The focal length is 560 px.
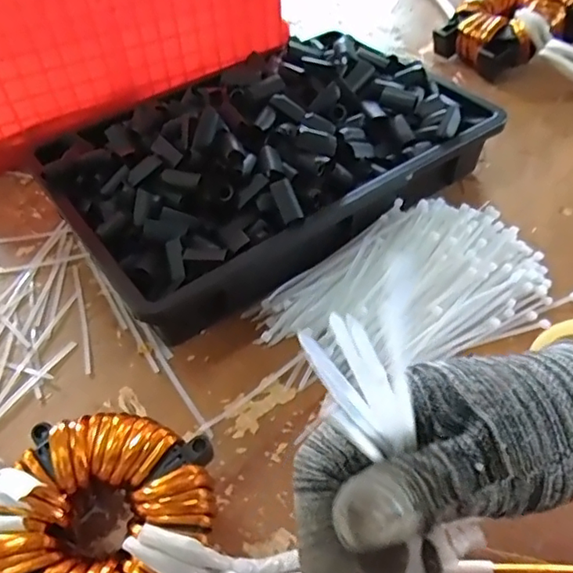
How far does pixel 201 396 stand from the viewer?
396mm

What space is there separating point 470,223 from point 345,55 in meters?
0.198

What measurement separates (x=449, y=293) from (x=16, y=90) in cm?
43.3

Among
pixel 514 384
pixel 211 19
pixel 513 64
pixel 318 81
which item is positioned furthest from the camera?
pixel 513 64

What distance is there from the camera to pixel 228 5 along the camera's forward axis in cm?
56.0

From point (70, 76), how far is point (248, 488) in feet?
1.370

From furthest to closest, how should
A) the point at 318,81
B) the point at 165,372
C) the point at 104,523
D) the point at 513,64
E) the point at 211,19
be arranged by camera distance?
the point at 513,64, the point at 211,19, the point at 318,81, the point at 165,372, the point at 104,523

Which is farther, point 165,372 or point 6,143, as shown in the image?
point 6,143

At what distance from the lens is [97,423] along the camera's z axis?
319 mm

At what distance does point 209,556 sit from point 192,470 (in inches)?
1.75

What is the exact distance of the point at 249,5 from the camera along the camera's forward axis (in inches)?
22.52

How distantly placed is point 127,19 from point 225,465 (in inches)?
16.19

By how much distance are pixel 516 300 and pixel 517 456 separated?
0.276 meters

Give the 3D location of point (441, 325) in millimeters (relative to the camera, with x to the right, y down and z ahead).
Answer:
(115, 29, 411)

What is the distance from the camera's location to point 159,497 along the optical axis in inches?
11.48

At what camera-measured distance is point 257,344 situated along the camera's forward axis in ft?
1.377

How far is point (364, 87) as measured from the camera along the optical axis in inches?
20.26

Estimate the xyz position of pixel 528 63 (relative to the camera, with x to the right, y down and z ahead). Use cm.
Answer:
(27.5, -25.3, 63.3)

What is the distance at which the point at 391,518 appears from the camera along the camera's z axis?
166 millimetres

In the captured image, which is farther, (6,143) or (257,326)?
(6,143)

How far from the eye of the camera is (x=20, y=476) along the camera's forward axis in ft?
0.967

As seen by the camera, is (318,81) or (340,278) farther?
(318,81)

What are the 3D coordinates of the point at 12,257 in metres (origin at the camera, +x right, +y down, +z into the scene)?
(-0.243, -0.025, 0.495)
